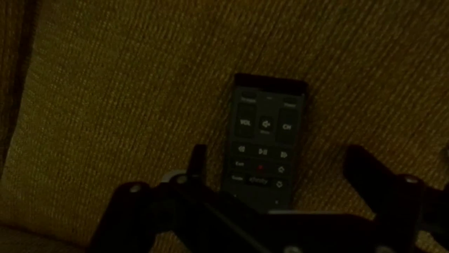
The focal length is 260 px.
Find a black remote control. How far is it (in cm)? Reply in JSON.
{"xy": [264, 137], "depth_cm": 15.5}
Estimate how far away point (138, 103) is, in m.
0.18
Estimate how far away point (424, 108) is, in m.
0.15
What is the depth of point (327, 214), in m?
0.10
